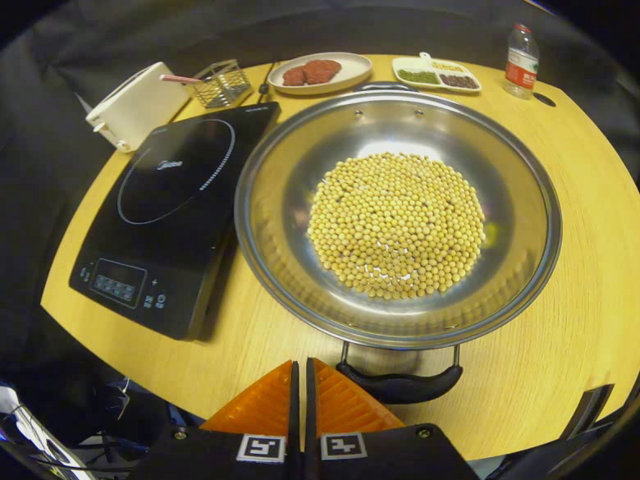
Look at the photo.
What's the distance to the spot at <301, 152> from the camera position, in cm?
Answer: approx. 24.7 centimeters
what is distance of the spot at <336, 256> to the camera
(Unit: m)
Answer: approx. 0.219 meters
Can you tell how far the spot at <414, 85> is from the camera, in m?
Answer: approx. 0.370 meters
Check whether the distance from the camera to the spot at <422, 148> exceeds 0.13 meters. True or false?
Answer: true
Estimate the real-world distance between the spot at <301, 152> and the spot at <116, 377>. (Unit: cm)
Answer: approx. 80.8 centimeters
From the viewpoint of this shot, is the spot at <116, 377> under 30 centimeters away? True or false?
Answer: false
